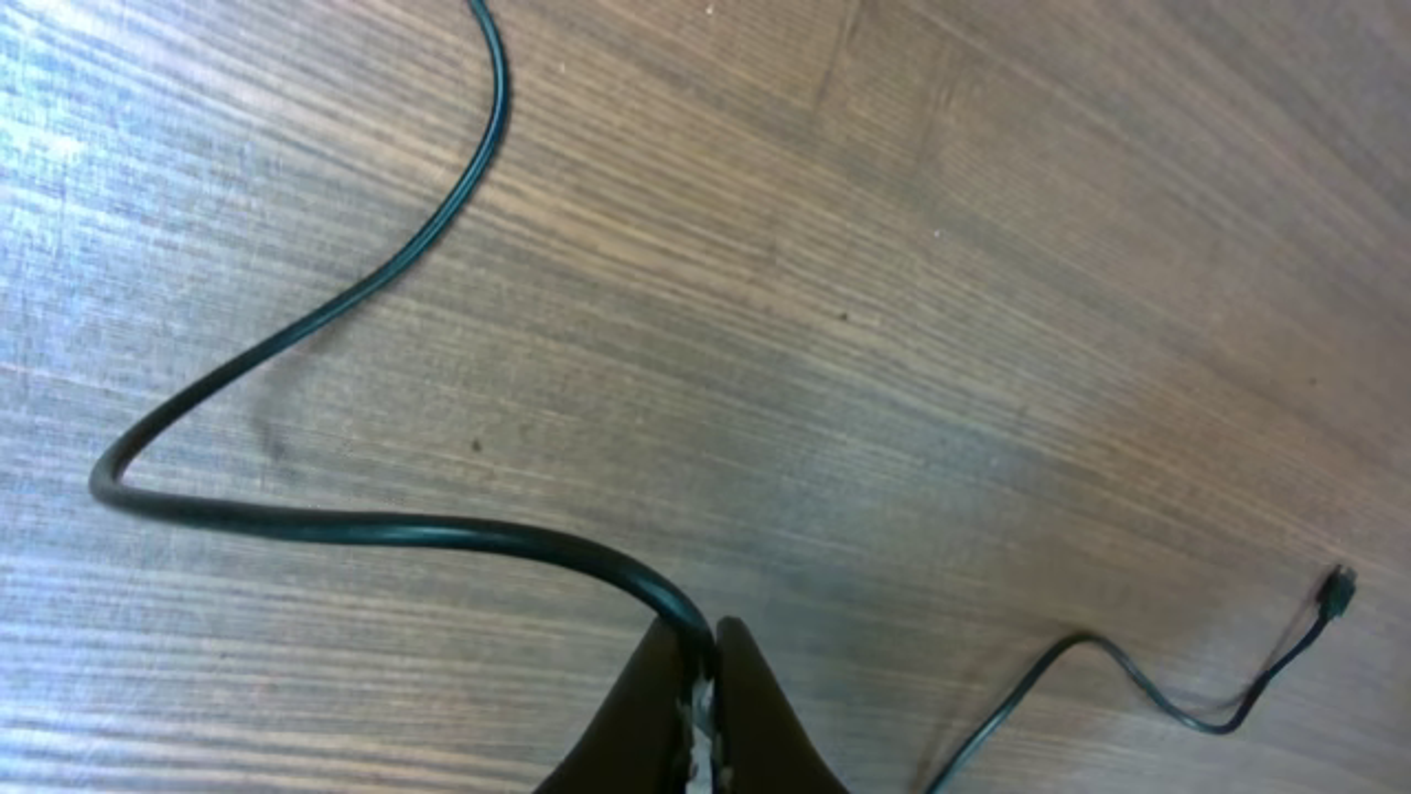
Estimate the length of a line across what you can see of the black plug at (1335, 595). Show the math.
Actual size ~ 2.4 cm
Edges: (1325, 616), (1349, 568)
Size in pixels = sqrt((1349 - 1325)**2 + (616 - 568)**2) = 54 px
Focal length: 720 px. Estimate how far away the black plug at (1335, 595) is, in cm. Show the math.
Depth = focal length * actual size / size in pixels = 720 * 2.4 / 54 = 32.0 cm
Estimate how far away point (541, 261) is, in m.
0.166
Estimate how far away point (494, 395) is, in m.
0.164
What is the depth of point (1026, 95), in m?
0.217
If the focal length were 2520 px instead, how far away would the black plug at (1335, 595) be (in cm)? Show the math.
Depth = focal length * actual size / size in pixels = 2520 * 2.4 / 54 = 112.0 cm
